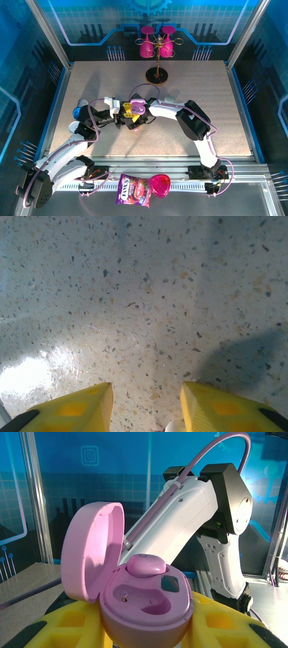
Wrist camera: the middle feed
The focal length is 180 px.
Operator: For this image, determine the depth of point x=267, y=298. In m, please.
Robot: That's 0.071 m.
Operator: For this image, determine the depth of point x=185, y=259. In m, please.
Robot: That's 0.082 m.
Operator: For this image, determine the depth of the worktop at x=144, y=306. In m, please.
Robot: That's 0.096 m.
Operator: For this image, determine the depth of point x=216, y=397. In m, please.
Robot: That's 0.072 m.
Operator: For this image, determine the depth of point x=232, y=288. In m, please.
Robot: That's 0.076 m.
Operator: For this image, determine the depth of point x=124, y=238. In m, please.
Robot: That's 0.095 m.
